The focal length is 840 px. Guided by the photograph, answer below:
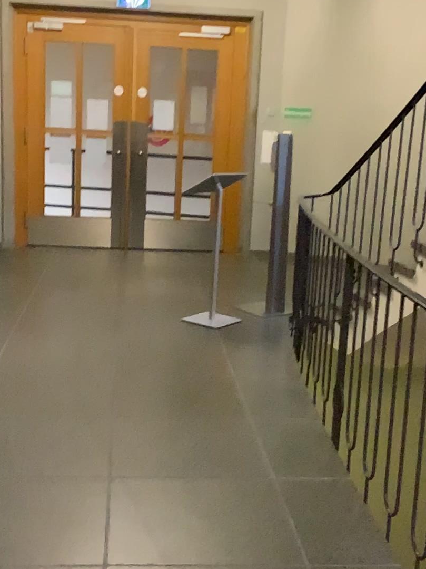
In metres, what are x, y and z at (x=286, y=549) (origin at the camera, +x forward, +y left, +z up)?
(2.91, -0.25, -0.92)

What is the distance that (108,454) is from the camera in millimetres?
3594

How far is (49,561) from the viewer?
274 cm

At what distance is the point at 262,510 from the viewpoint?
3.19 meters

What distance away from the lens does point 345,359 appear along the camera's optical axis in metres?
3.90

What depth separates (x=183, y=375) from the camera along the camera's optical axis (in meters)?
4.64

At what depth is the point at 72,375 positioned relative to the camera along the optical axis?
14.8ft

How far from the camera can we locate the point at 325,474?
3.56m

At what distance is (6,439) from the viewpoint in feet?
12.1

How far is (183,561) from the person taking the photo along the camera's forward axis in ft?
9.16
